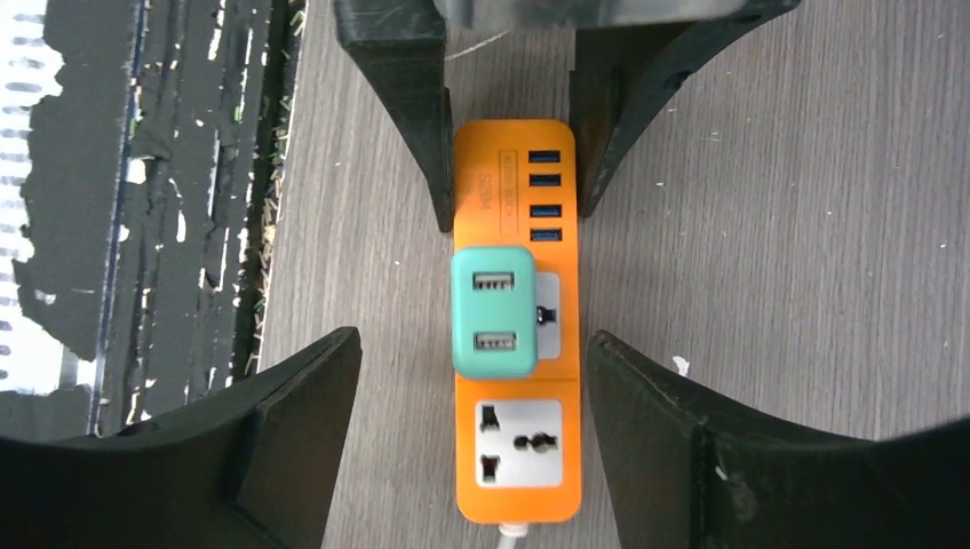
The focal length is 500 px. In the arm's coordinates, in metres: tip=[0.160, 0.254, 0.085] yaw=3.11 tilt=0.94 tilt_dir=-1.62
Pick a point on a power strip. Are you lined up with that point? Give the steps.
Power strip: at (516, 223)
Where the gripper would land if lowered vertically: (469, 340)
Error right in the picture ~ 0.019 m
Error up in the picture ~ 0.043 m
Picture right, in the arm's axes = (cos(yaw), sin(yaw)) = (cos(3.11), sin(3.11)) = (-1.000, 0.032)
Picture up, in the arm's axes = (-sin(yaw), cos(yaw)) = (-0.032, -1.000)
Move = error right * picture right + error up * picture up = 0.019 * (-1.000, 0.032) + 0.043 * (-0.032, -1.000) = (-0.020, -0.042) m
New position = tip + move = (0.160, 0.254) + (-0.020, -0.042) = (0.140, 0.212) m
Distance to move = sqrt((-0.020)**2 + (-0.042)**2) = 0.047 m
Lined up (within 0.02 m)? 0.047 >= 0.02, so no
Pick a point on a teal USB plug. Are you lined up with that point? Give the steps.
Teal USB plug: at (493, 269)
Where the gripper would land if lowered vertically: (469, 340)
Error right in the picture ~ 0.007 m
Error up in the picture ~ 0.021 m
Picture right, in the arm's axes = (cos(yaw), sin(yaw)) = (cos(3.11), sin(3.11)) = (-1.000, 0.032)
Picture up, in the arm's axes = (-sin(yaw), cos(yaw)) = (-0.032, -1.000)
Move = error right * picture right + error up * picture up = 0.007 * (-1.000, 0.032) + 0.021 * (-0.032, -1.000) = (-0.008, -0.021) m
New position = tip + move = (0.160, 0.254) + (-0.008, -0.021) = (0.152, 0.233) m
Distance to move = sqrt((-0.008)**2 + (-0.021)**2) = 0.022 m
Lined up (within 0.02 m)? 0.022 >= 0.02, so no
